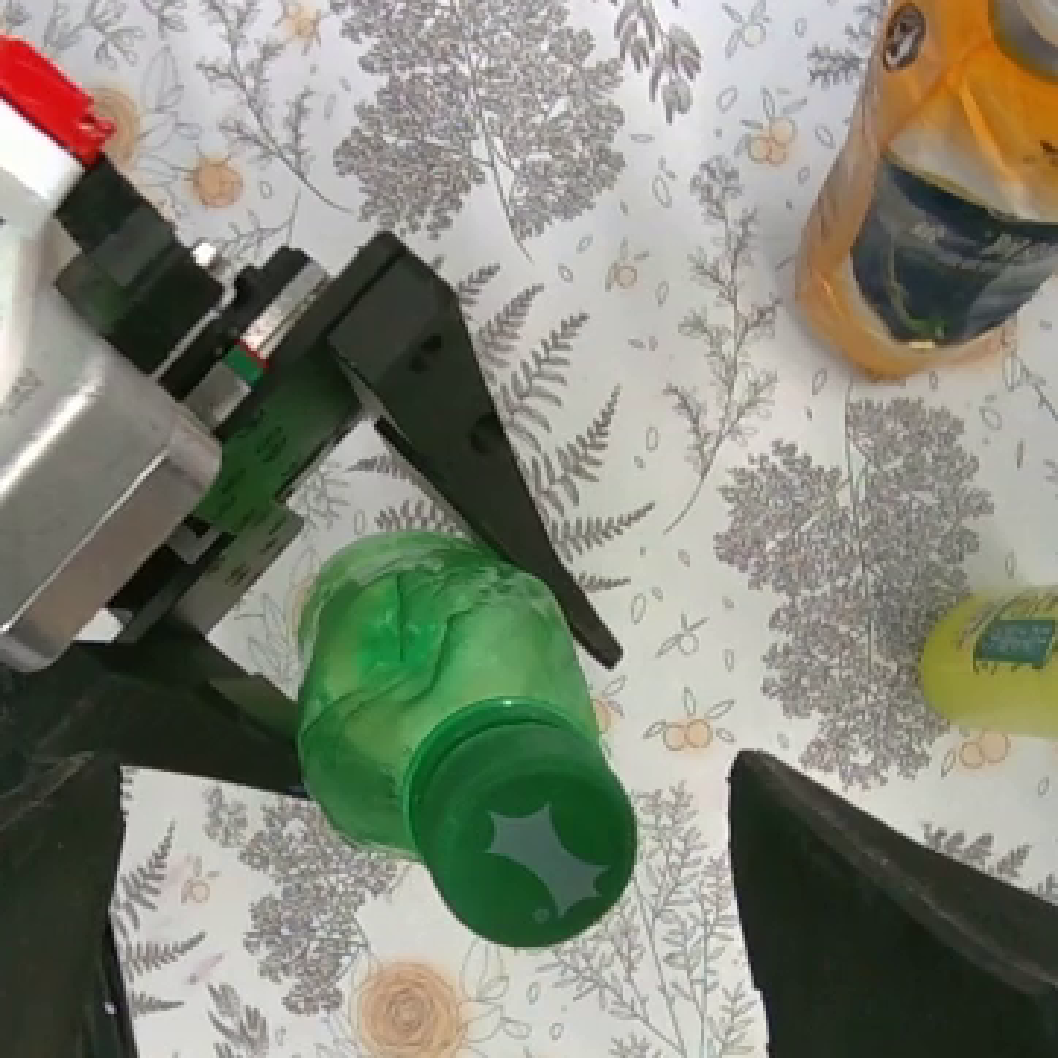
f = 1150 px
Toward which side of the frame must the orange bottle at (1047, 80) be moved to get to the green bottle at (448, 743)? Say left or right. left
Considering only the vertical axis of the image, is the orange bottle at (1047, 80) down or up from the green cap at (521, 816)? up
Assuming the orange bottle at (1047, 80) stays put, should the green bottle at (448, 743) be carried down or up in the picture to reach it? up
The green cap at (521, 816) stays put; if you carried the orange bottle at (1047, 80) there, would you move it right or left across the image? left
